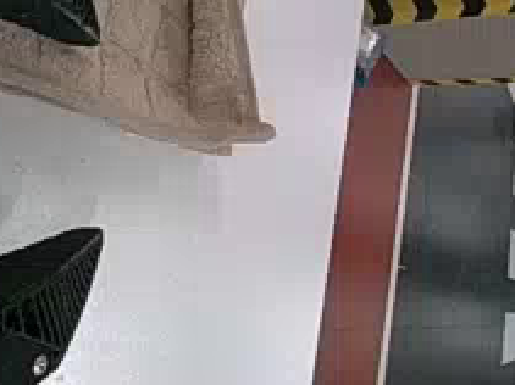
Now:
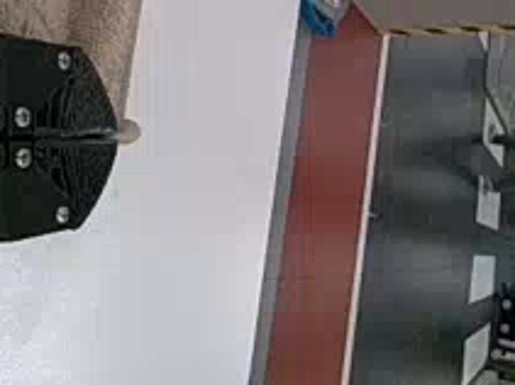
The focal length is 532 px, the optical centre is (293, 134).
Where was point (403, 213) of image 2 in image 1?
[433, 266]
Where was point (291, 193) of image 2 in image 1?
hidden
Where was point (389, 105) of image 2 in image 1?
[418, 156]
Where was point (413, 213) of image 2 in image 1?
[443, 266]
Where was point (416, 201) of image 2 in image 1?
[446, 253]
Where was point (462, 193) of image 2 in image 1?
[492, 247]
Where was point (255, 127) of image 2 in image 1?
[314, 174]
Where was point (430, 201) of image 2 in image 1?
[460, 254]
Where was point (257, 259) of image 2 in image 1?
[314, 309]
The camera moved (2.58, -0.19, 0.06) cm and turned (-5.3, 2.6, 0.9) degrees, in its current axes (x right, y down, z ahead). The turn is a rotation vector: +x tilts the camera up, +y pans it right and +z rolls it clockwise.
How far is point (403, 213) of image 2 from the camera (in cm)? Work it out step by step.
Match in image 1: (433, 266)
Lens distortion: small
With the camera's turn undone = (433, 266) rotated by (5.3, -2.6, -0.9) degrees = (407, 212)
Parallax in x = 407 − 403 = 4 px, too small to triangulate
Depth by eye ≈ 359.8 cm
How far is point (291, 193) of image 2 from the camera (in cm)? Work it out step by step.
Match in image 1: hidden, so can't triangulate
Depth by eye ≈ 218.6 cm
